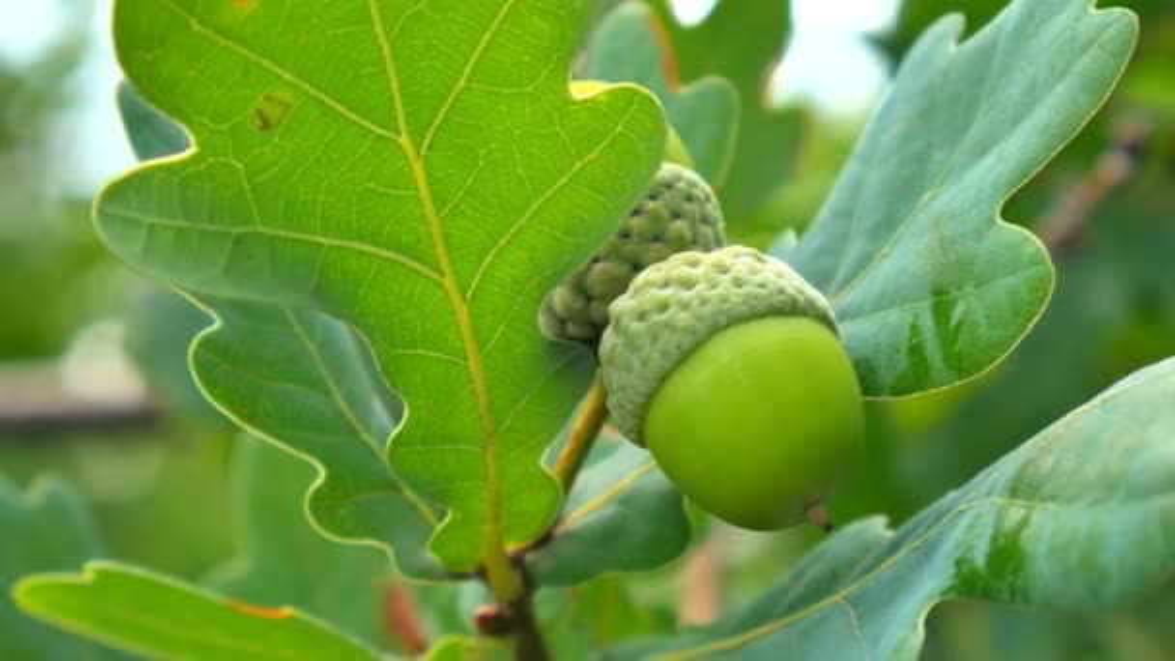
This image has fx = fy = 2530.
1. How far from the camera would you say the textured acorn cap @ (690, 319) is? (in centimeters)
approximately 16.8 cm
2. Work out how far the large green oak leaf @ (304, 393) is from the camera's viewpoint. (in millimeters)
approximately 192 mm
